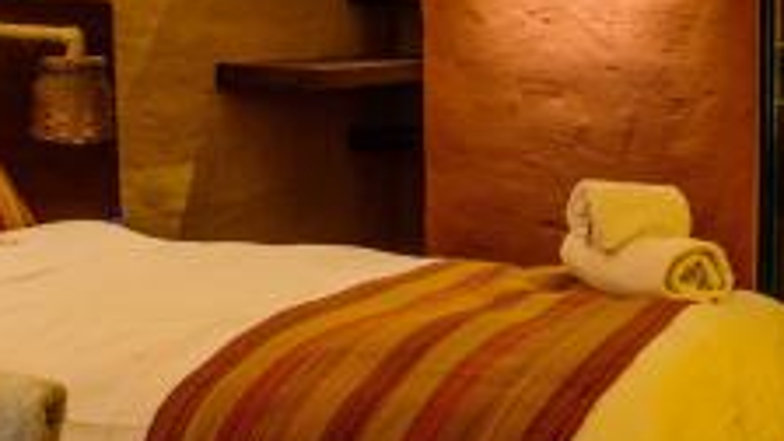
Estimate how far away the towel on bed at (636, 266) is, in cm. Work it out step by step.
Edges: (562, 265), (731, 269)
Actual size ≈ 34.3 cm
Size in pixels = √((731 − 562)² + (269 − 265)²) = 169 px
Focal length ≈ 1500 px
Distance from the camera = focal length × actual size ÷ size in pixels = 1500 × 34.3 ÷ 169 = 304.4 cm
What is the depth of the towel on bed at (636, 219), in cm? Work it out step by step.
Edges: (564, 212), (693, 222)
Actual size ≈ 27.0 cm
Size in pixels = √((693 − 564)² + (222 − 212)²) = 129 px
Distance from the camera = focal length × actual size ÷ size in pixels = 1500 × 27.0 ÷ 129 = 314.0 cm
